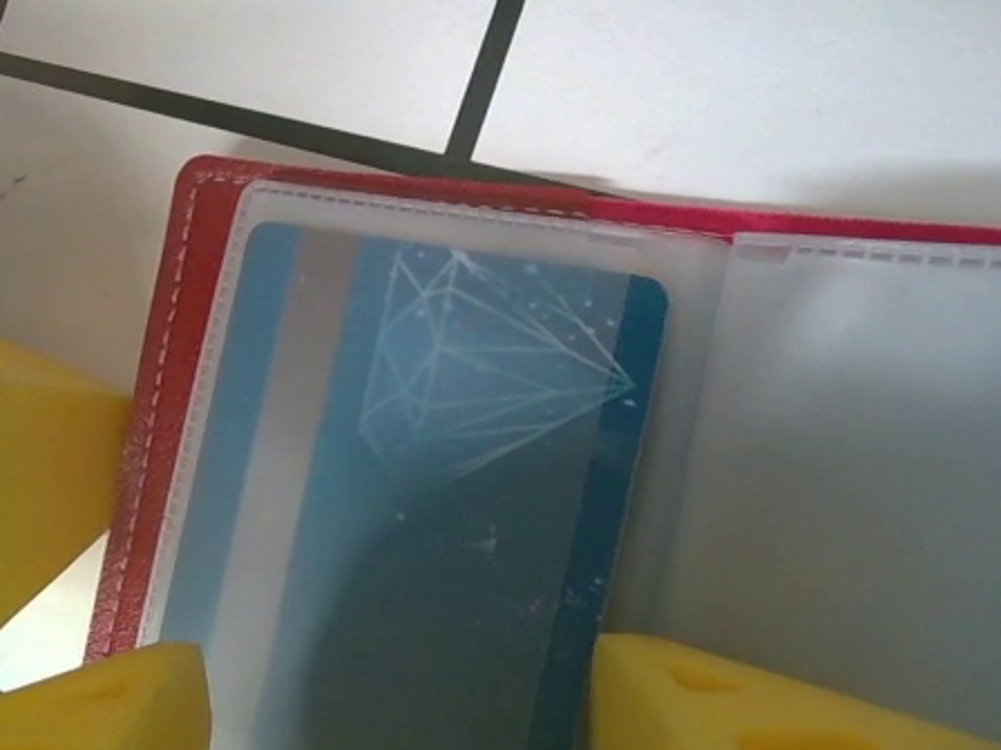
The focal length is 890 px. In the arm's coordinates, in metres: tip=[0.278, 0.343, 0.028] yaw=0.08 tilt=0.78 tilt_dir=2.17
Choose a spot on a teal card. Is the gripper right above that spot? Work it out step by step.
Teal card: at (425, 463)
Where the gripper would land: (426, 675)
Gap right in the picture ≈ 0.002 m
Gap up in the picture ≈ 0.023 m
Picture right, in the arm's axes = (cos(yaw), sin(yaw)) = (cos(0.08), sin(0.08)) = (0.997, 0.080)
Picture up, in the arm's axes = (-sin(yaw), cos(yaw)) = (-0.080, 0.997)
Move = gap right × picture right + gap up × picture up = 0.002 × (0.997, 0.080) + 0.023 × (-0.080, 0.997) = (0.000, 0.023) m
Target = tip + move = (0.278, 0.343) + (0.000, 0.023) = (0.278, 0.366) m
Distance to move = √(0.000² + 0.023²) = 0.023 m
Lined up (within 0.02 m)? 0.023 ≥ 0.02, so no
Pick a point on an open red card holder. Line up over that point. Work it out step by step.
Open red card holder: at (161, 396)
Where the gripper would land: (426, 675)
Gap right in the picture ≈ -0.038 m
Gap up in the picture ≈ 0.035 m
Picture right, in the arm's axes = (cos(yaw), sin(yaw)) = (cos(0.08), sin(0.08)) = (0.997, 0.080)
Picture up, in the arm's axes = (-sin(yaw), cos(yaw)) = (-0.080, 0.997)
Move = gap right × picture right + gap up × picture up = -0.038 × (0.997, 0.080) + 0.035 × (-0.080, 0.997) = (-0.041, 0.032) m
Target = tip + move = (0.278, 0.343) + (-0.041, 0.032) = (0.237, 0.375) m
Distance to move = √((-0.041)² + 0.032²) = 0.052 m
Already lined up (within 0.02 m)? 0.052 ≥ 0.02, so no
